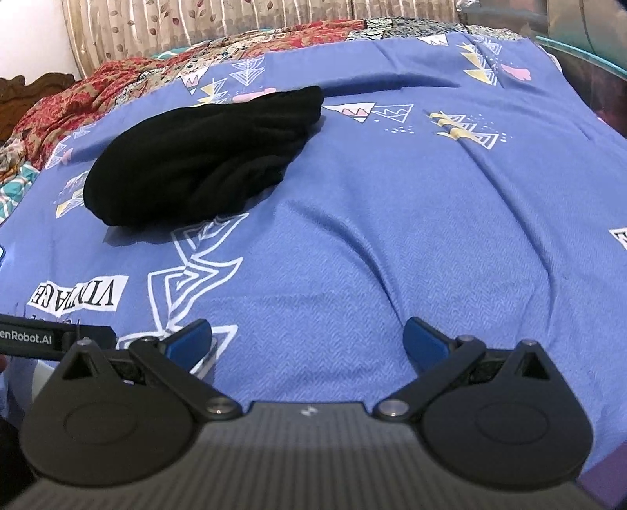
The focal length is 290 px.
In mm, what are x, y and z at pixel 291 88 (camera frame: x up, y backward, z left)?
(296, -474, 16)

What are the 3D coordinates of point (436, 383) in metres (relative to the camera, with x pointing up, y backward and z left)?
(-0.033, -0.061, -0.034)

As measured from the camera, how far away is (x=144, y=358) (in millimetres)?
71

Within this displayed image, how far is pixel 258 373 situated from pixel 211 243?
0.353 ft

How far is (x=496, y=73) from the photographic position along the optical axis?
1.374ft

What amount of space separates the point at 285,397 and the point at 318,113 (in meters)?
0.313

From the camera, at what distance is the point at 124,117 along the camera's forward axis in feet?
1.913

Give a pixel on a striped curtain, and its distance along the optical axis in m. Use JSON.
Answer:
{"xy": [195, 23], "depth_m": 0.981}

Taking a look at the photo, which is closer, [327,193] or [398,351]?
[398,351]

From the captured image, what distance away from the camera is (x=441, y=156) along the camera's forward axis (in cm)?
23.3

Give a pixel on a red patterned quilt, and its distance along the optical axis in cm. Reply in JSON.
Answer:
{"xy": [117, 79], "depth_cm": 74.5}

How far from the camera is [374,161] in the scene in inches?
9.53

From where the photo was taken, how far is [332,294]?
0.470ft

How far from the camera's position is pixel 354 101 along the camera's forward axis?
1.406 feet

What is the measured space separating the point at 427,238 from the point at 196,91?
0.601m

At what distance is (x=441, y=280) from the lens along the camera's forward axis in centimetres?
13.4

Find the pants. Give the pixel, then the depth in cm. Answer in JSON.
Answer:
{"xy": [204, 156], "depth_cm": 22.3}

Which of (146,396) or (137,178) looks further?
(137,178)

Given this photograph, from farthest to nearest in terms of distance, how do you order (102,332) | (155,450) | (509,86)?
(509,86) > (102,332) > (155,450)

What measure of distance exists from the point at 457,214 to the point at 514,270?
0.057 meters
